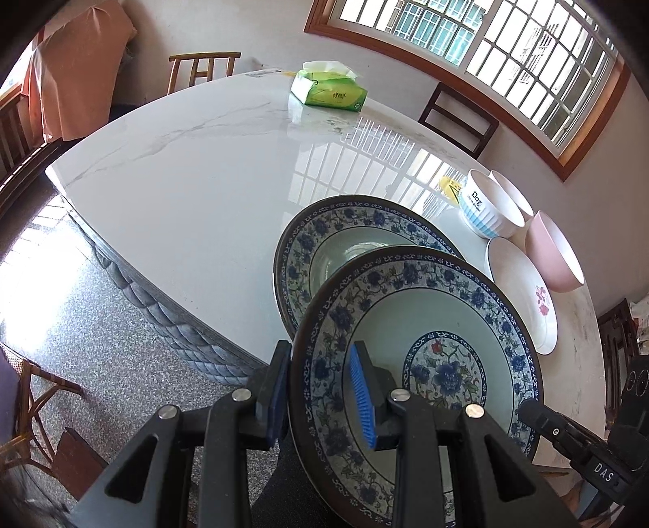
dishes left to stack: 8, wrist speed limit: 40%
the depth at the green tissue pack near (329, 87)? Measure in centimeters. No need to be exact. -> Approximately 37 cm.
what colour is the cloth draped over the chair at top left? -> pinkish orange
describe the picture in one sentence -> Black gripper fingers reach toward two large blue-patterned plates on a white marble table, with bowls, a smaller plate and a green tissue pack nearby, chairs around it and a barred window behind.
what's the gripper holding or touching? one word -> plate
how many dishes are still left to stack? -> 8 dishes
